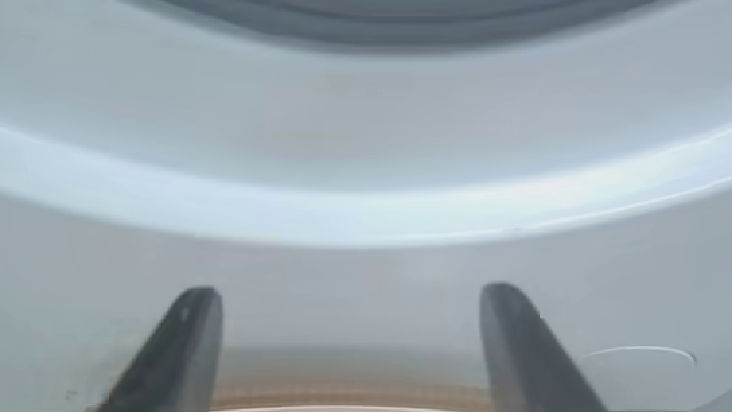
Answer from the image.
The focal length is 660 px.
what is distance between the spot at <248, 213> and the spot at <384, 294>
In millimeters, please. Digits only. 79
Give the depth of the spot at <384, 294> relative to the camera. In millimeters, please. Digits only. 308
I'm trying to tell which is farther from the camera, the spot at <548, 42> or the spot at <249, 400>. spot at <249, 400>
